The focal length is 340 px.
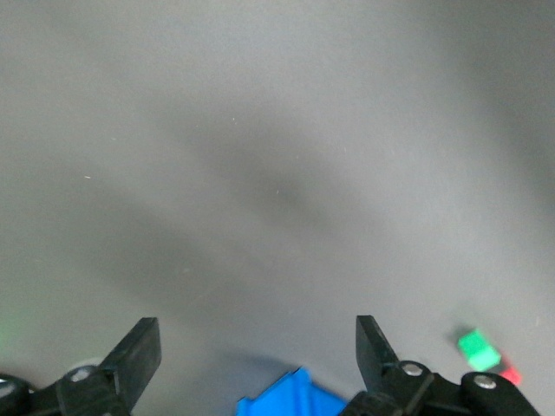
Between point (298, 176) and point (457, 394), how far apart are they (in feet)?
0.97

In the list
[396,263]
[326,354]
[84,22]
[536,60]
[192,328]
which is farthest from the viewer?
[326,354]

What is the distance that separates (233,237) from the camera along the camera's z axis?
413 millimetres

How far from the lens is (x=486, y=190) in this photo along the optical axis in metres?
0.39

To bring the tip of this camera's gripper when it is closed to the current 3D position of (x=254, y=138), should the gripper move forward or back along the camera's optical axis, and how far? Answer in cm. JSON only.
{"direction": "forward", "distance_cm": 19.3}

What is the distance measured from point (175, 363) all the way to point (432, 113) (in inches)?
19.36

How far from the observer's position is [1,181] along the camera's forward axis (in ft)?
1.21

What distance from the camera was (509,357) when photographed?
0.53 metres

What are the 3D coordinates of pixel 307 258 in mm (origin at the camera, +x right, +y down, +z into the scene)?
(35, 60, 431)

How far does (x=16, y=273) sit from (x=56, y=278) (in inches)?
1.93

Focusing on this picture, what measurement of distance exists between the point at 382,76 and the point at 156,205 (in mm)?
283

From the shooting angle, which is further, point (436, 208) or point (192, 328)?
point (192, 328)

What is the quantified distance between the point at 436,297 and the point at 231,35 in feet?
1.38

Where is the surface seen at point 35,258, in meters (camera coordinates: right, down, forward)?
(-0.307, 0.059, 0.418)

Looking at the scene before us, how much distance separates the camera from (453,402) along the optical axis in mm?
98

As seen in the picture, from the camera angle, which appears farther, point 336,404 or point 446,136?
point 336,404

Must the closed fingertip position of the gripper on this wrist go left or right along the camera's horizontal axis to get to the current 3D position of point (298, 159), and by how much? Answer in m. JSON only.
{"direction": "right", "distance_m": 0.031}

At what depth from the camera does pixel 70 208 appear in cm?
38.8

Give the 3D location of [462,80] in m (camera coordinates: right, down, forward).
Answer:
(0.184, -0.133, 0.337)

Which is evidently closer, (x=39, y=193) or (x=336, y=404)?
(x=39, y=193)

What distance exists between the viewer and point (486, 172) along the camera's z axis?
384 mm

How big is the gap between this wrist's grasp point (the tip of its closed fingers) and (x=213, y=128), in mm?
247

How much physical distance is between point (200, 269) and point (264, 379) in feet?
0.76

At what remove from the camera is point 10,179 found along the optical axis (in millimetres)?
370

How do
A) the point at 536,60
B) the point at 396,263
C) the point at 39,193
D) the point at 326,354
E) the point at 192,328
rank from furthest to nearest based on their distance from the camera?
1. the point at 326,354
2. the point at 192,328
3. the point at 396,263
4. the point at 39,193
5. the point at 536,60

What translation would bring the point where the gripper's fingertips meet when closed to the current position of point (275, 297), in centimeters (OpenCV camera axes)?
(0.4, 5.5, 29.5)

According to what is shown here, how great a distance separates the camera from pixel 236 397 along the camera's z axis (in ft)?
1.82
